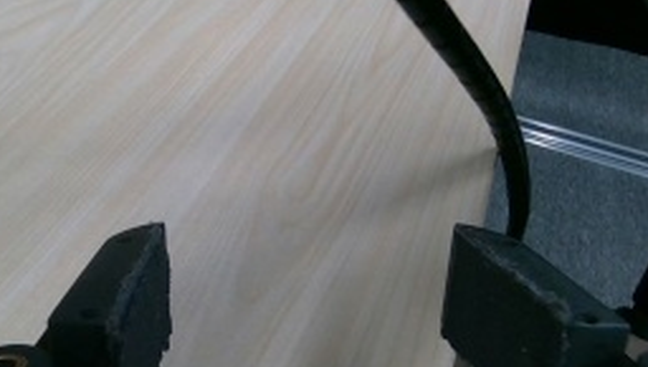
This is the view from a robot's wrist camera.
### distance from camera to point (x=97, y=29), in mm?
Point (x=97, y=29) sits about 287 mm away.

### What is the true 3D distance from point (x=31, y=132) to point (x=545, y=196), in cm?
Approximately 111.9 cm.

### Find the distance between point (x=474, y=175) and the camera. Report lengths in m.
It's about 0.241 m away.

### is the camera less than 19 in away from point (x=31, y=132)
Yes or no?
Yes

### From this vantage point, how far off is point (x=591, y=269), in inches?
About 41.7 in from the camera.

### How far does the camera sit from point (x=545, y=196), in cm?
I'd estimate 118.5 cm.

